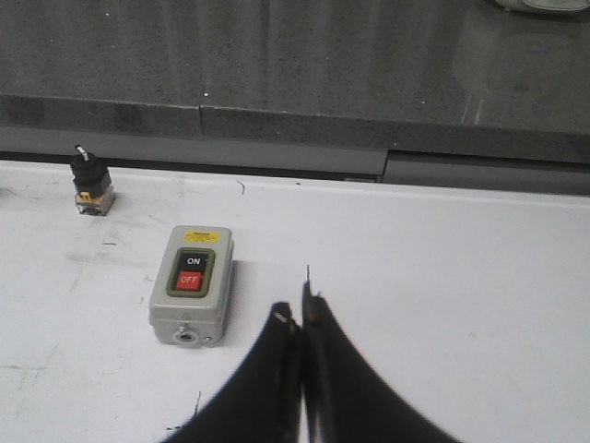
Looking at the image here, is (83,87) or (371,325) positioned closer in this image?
(371,325)

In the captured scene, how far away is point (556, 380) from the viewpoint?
381mm

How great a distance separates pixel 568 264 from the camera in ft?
1.59

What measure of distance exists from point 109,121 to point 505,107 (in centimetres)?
46.2

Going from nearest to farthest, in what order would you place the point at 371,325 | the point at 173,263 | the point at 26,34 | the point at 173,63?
the point at 173,263 < the point at 371,325 < the point at 173,63 < the point at 26,34

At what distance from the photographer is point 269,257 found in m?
0.47

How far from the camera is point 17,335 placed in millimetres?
384

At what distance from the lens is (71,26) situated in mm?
661

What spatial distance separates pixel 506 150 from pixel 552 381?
256 mm

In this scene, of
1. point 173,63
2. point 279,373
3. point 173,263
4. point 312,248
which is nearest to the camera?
point 279,373

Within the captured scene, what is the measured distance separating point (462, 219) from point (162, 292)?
1.148ft

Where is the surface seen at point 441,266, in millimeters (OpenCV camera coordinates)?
(155, 57, 473)

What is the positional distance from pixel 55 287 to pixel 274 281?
20.3 cm

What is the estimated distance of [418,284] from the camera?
0.45 meters

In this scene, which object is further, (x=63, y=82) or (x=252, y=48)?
(x=252, y=48)

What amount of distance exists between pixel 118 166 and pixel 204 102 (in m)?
0.15

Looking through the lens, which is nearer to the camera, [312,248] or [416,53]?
[312,248]

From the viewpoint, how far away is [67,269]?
44.1cm

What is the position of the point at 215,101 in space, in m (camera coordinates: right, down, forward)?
(-0.087, -0.124, 0.516)

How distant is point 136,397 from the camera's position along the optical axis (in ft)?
1.15

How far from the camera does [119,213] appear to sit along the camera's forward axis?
0.51m

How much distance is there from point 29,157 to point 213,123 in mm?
251

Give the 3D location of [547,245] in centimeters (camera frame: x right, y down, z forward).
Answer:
(28.2, 3.8, 50.6)
